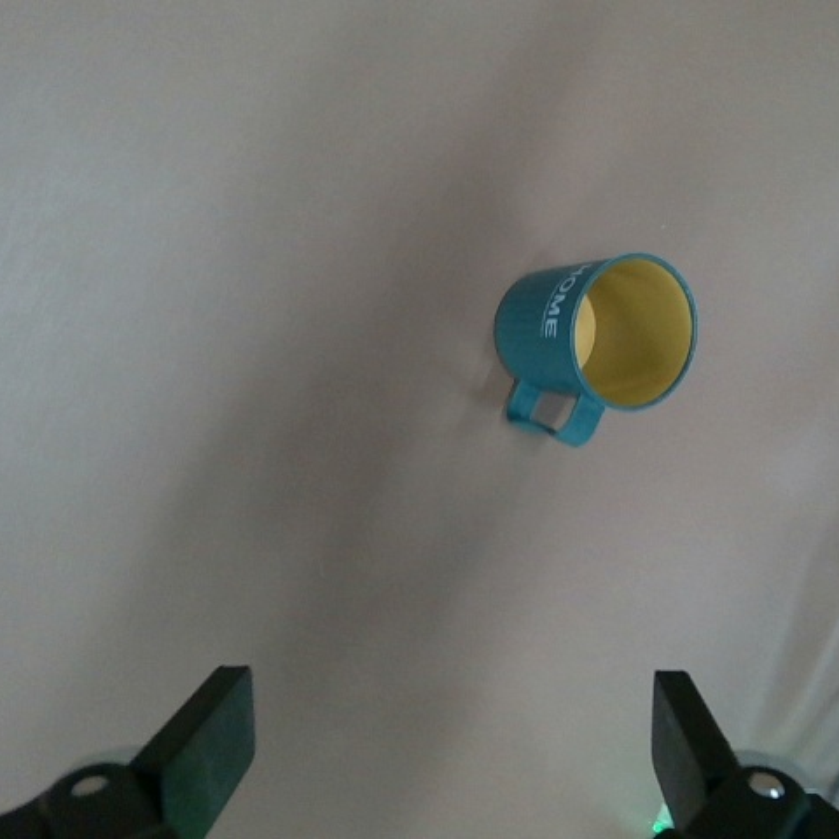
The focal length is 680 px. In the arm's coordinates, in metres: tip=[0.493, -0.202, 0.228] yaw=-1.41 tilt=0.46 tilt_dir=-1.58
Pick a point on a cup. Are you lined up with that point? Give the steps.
Cup: at (598, 338)
Where the gripper would land: (294, 482)
Offset right in the picture ≈ 0.187 m
Offset up in the picture ≈ 0.072 m
Picture right, in the arm's axes = (cos(yaw), sin(yaw)) = (cos(-1.41), sin(-1.41)) = (0.160, -0.987)
Picture up, in the arm's axes = (-sin(yaw), cos(yaw)) = (0.987, 0.160)
Move = offset right * picture right + offset up * picture up = 0.187 * (0.160, -0.987) + 0.072 * (0.987, 0.160) = (0.101, -0.173) m
New position = tip + move = (0.493, -0.202) + (0.101, -0.173) = (0.594, -0.375) m
Length of the move = sqrt(0.101^2 + (-0.173)^2) = 0.200 m
Lined up (within 0.02 m)? 0.200 >= 0.02, so no
